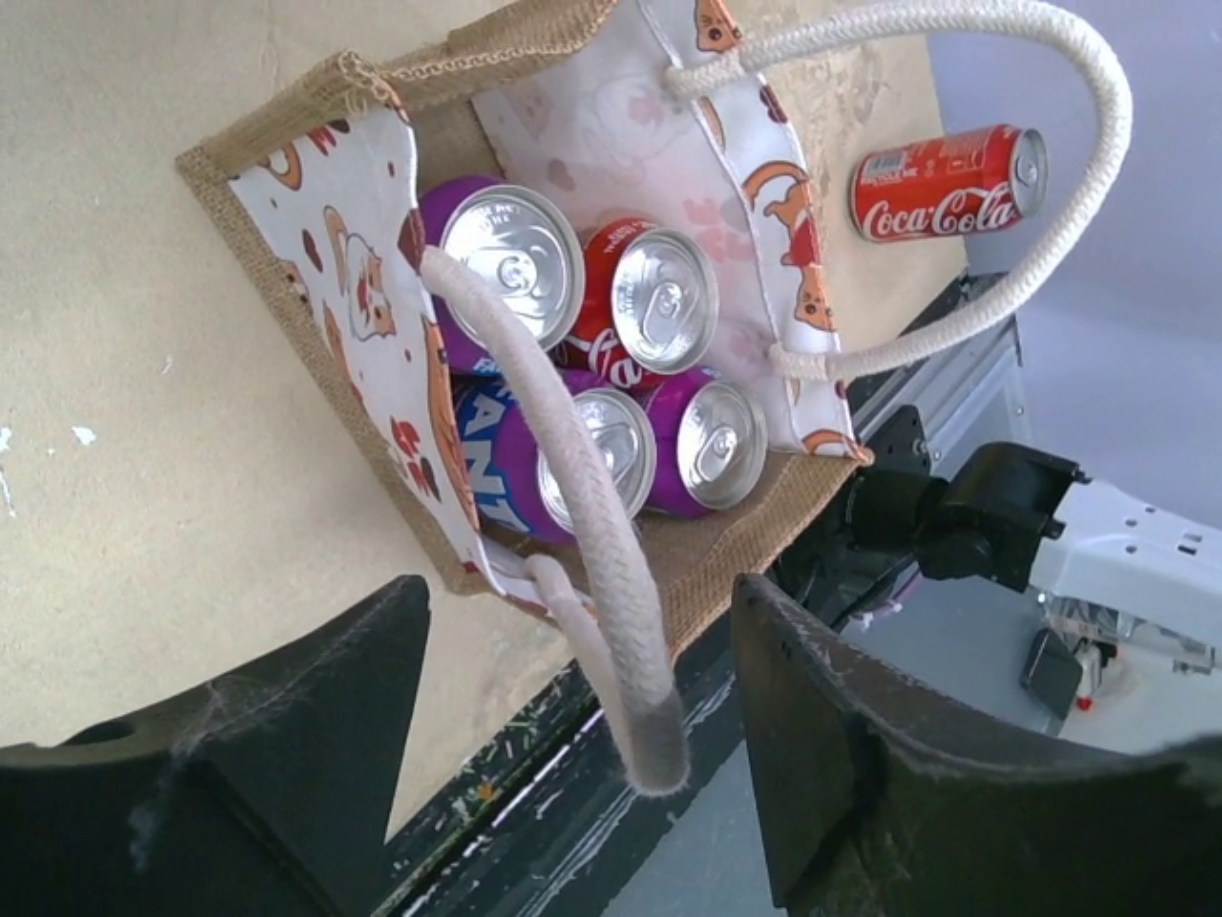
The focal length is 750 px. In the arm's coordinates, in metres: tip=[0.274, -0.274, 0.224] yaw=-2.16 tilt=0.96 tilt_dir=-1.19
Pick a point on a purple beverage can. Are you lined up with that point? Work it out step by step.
Purple beverage can: pixel (711, 428)
Where the gripper would land if it went straight down: (281, 489)
Gap right in the image ≈ 0.136 m
Gap up in the image ≈ 0.026 m
Image right, in the arm's axes = (cos(yaw), sin(yaw)) = (cos(-2.16), sin(-2.16)) = (-0.556, -0.831)
Image up, in the arm's axes = (-sin(yaw), cos(yaw)) = (0.831, -0.556)
Move = gap right · image right + gap up · image up = 0.136 · (-0.556, -0.831) + 0.026 · (0.831, -0.556) = (-0.054, -0.127) m
Goal = tip + move = (0.274, -0.274) + (-0.054, -0.127) = (0.220, -0.401) m
Length of the move = √((-0.054)² + (-0.127)²) = 0.138 m
Lined up (within 0.02 m)? 0.138 ≥ 0.02, so no
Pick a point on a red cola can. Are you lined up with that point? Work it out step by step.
Red cola can: pixel (646, 323)
Where the gripper would land if it went straight down: (281, 489)
Gap right in the image ≈ 0.097 m
Gap up in the image ≈ 0.065 m
Image right, in the arm's axes = (cos(yaw), sin(yaw)) = (cos(-2.16), sin(-2.16)) = (-0.556, -0.831)
Image up, in the arm's axes = (-sin(yaw), cos(yaw)) = (0.831, -0.556)
Move = gap right · image right + gap up · image up = 0.097 · (-0.556, -0.831) + 0.065 · (0.831, -0.556) = (0.000, -0.117) m
Goal = tip + move = (0.274, -0.274) + (0.000, -0.117) = (0.274, -0.391) m
Length of the move = √(0.000² + (-0.117)²) = 0.117 m
Lined up (within 0.02 m)? 0.117 ≥ 0.02, so no
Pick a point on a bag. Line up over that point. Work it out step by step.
Bag: pixel (634, 106)
Where the gripper would land if it went straight down: (281, 489)
Gap right in the image ≈ 0.102 m
Gap up in the image ≈ 0.148 m
Image right, in the arm's axes = (cos(yaw), sin(yaw)) = (cos(-2.16), sin(-2.16)) = (-0.556, -0.831)
Image up, in the arm's axes = (-sin(yaw), cos(yaw)) = (0.831, -0.556)
Move = gap right · image right + gap up · image up = 0.102 · (-0.556, -0.831) + 0.148 · (0.831, -0.556) = (0.066, -0.167) m
Goal = tip + move = (0.274, -0.274) + (0.066, -0.167) = (0.340, -0.441) m
Length of the move = √(0.066² + (-0.167)²) = 0.180 m
Lined up to begin with (within 0.02 m)? 0.180 ≥ 0.02, so no
